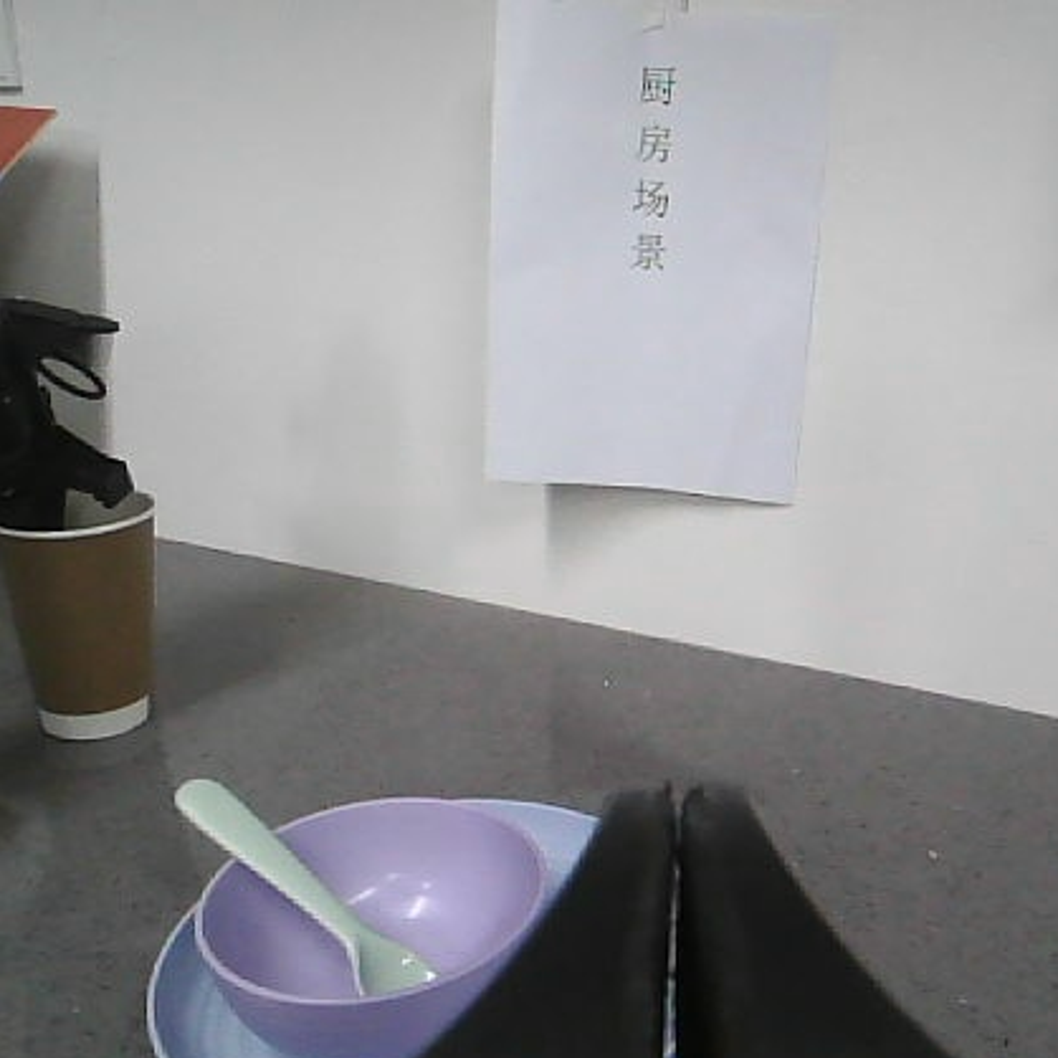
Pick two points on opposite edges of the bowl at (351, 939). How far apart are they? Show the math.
True size ≈ 14.3 cm
Endpoints: (239, 1014), (519, 827)
Size in pixels = √((519 - 239)² + (1014 - 827)²) = 337 px
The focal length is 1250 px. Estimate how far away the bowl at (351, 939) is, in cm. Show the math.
Depth = focal length × true size / size in pixels = 1250 × 14.3 / 337 = 53.0 cm
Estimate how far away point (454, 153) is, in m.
0.85
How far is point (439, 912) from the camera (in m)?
0.57
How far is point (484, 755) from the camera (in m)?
0.73
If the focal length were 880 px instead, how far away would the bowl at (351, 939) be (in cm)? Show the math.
Depth = focal length × true size / size in pixels = 880 × 14.3 / 337 = 37.3 cm
